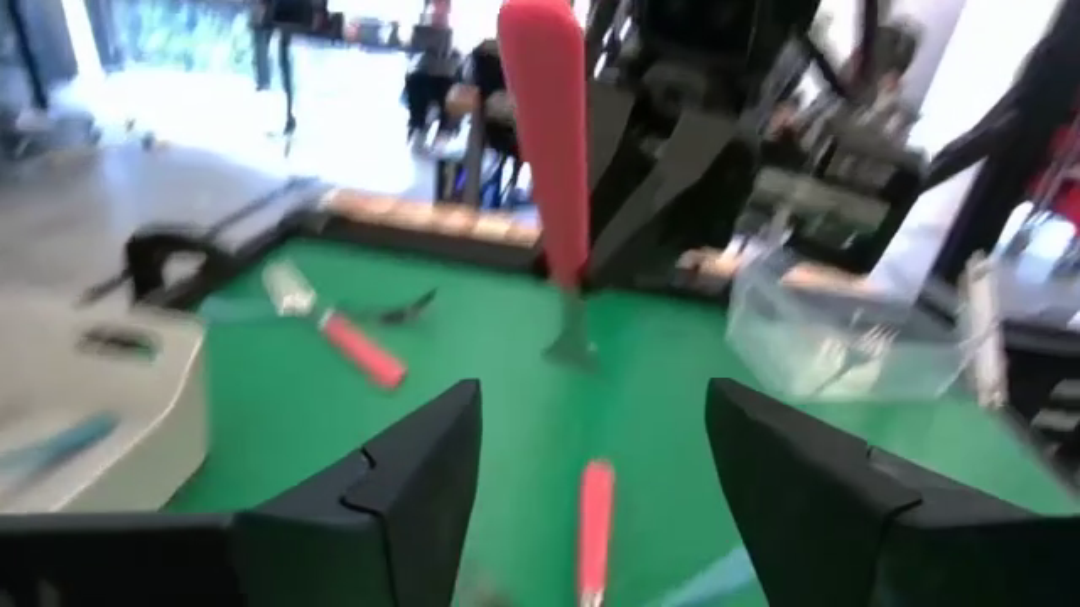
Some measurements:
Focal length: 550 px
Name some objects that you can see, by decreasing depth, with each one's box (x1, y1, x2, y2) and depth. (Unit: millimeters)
- clear plastic container: [727, 250, 975, 403], 448 mm
- white plastic bin: [0, 293, 208, 514], 330 mm
- light blue utensil: [0, 411, 120, 499], 296 mm

